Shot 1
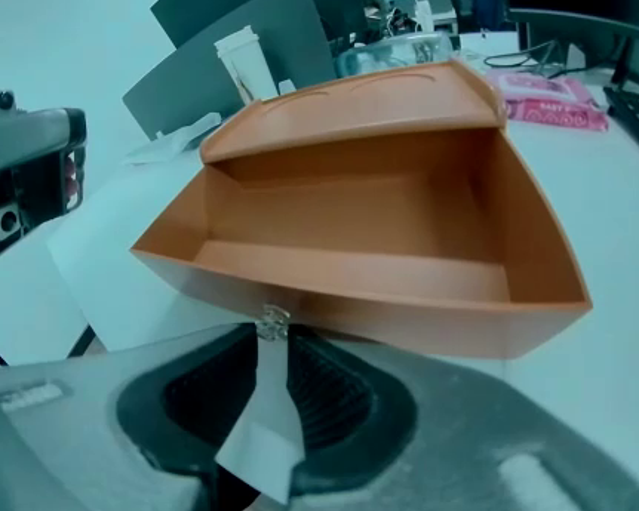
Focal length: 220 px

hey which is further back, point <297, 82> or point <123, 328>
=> point <297, 82>
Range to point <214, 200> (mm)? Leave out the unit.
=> 219
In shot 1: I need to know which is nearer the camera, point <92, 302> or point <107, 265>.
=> point <92, 302>
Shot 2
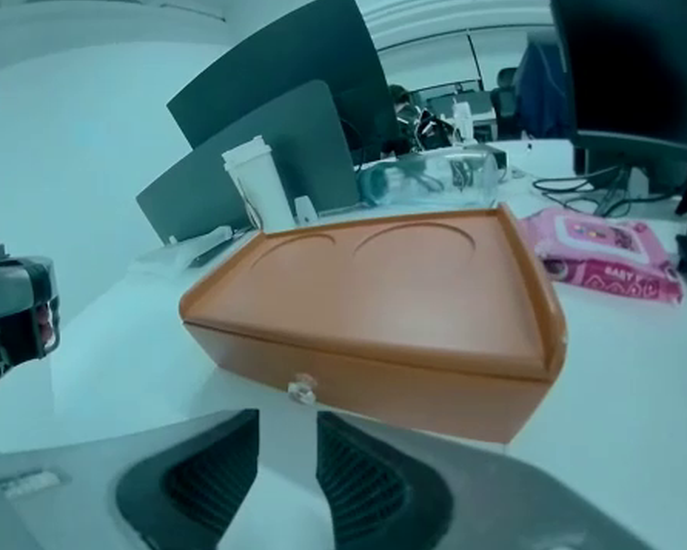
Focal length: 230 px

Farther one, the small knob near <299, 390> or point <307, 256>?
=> point <307, 256>
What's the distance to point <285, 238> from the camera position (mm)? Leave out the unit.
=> 247
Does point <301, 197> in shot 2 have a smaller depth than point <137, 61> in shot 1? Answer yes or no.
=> Yes.
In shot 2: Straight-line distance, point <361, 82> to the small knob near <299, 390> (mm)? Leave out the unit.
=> 622
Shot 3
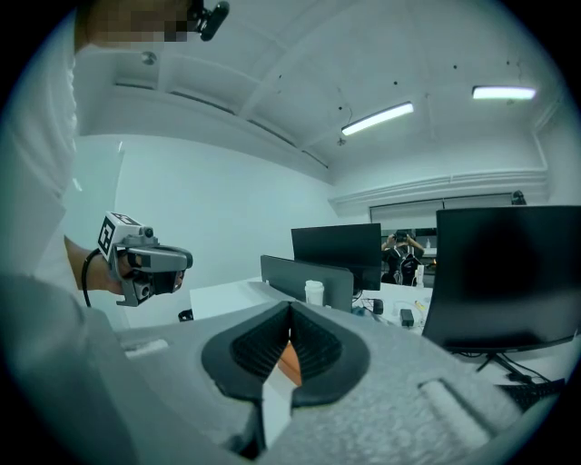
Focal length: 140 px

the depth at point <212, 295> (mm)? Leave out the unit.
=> 871
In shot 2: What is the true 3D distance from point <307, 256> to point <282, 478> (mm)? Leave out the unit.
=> 168
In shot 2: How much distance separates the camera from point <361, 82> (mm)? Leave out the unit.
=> 468
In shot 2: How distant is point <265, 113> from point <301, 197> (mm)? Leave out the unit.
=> 189
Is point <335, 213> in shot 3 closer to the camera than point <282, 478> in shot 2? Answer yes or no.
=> No.
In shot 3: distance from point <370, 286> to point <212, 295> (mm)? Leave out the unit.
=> 1056
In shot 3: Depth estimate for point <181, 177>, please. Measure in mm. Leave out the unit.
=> 1369
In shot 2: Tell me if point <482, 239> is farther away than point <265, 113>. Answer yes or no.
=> No.
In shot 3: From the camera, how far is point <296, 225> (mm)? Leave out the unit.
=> 2685
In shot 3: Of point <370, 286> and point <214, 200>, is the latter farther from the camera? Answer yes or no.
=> Yes.
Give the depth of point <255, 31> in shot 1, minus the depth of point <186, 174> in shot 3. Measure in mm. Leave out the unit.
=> -1089
